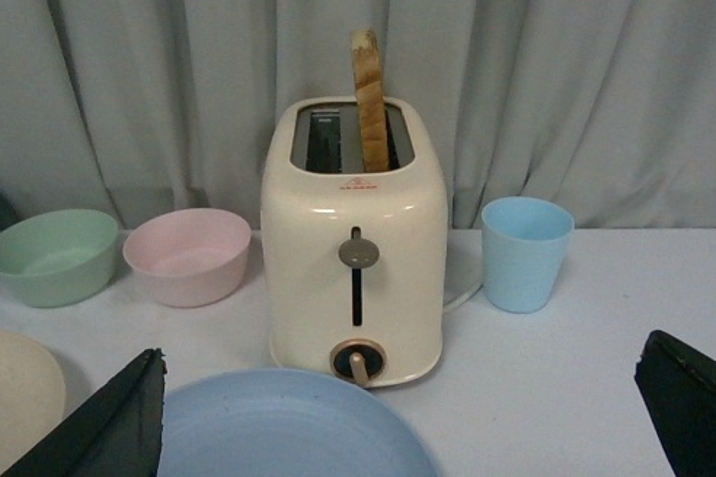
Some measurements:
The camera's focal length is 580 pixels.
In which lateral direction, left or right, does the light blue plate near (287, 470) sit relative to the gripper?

I'm going with left.

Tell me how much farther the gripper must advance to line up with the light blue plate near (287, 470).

Roughly 16.5 cm ahead of the tips.

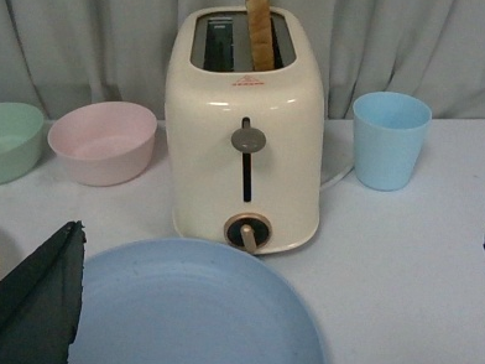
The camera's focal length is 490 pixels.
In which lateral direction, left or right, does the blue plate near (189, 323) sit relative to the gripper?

I'm going with left.

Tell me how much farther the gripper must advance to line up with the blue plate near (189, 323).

Roughly 16.6 cm ahead of the tips.

